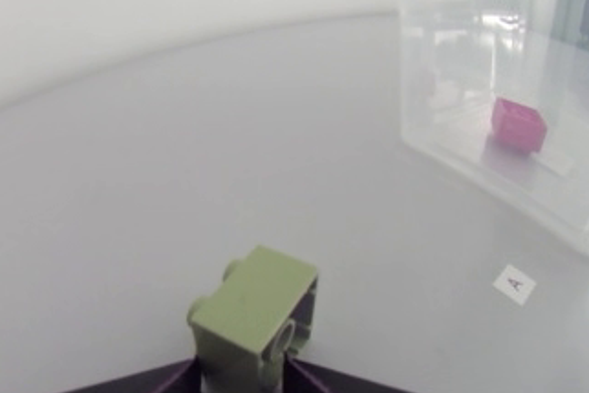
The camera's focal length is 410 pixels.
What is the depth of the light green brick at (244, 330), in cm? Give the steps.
Actual span ≈ 3.5 cm
Edges: (220, 377), (284, 254)
Span in pixels = √((284 - 220)² + (377 - 254)²) = 139 px
Depth = focal length × actual span / span in pixels = 410 × 3.5 / 139 = 10.3 cm
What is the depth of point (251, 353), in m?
0.089
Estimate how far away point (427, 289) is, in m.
0.140
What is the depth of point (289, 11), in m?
0.466
